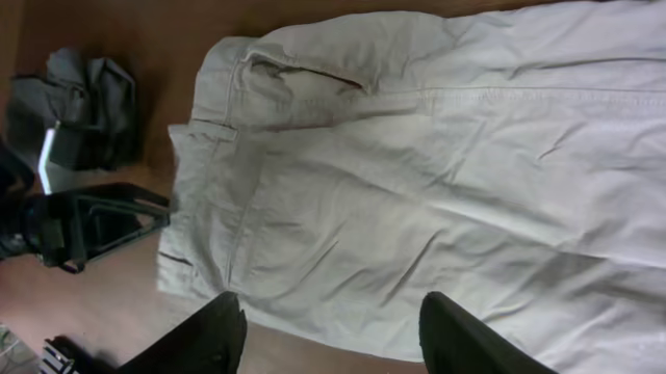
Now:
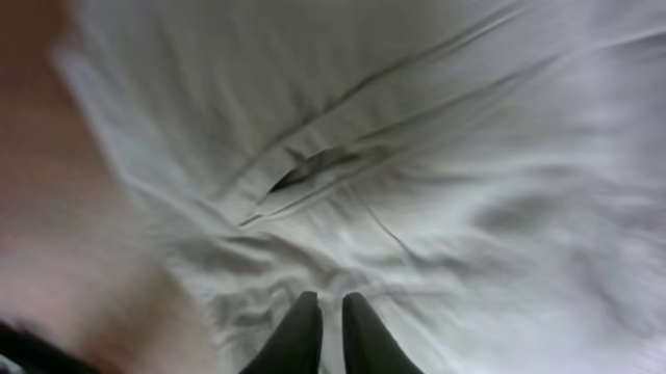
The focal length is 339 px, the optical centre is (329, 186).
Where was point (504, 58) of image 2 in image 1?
[502, 164]
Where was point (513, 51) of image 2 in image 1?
[507, 160]
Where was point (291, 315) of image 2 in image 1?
on the gripper
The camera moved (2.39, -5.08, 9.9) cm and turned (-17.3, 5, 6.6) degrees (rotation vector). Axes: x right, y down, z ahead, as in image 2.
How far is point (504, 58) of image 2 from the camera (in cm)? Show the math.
In image 1: (502, 164)
Lens distortion: small
Without the rotation = (502, 164) rotated by (17.3, -5, -6.6) degrees = (468, 40)
Shift in x = 468 - 504 = -36 px
Pixels from centre = 468 - 329 = 139 px
Depth = (focal length * move right - pixels from centre * move ahead) / shift = (339 * 2.39 - 139 * 9.9) / (-36) = (810.21 - 1376.1) / (-36) = -565.89 / (-36) = 15.7 cm
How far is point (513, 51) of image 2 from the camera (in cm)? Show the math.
In image 1: (507, 160)
Lens distortion: small
Without the rotation = (507, 160) rotated by (17.3, -5, -6.6) degrees = (473, 35)
Shift in x = 473 - 513 = -40 px
Pixels from centre = 473 - 329 = 144 px
Depth = (focal length * move right - pixels from centre * move ahead) / shift = (339 * 2.39 - 144 * 9.9) / (-40) = (810.21 - 1425.6) / (-40) = -615.39 / (-40) = 15.4 cm
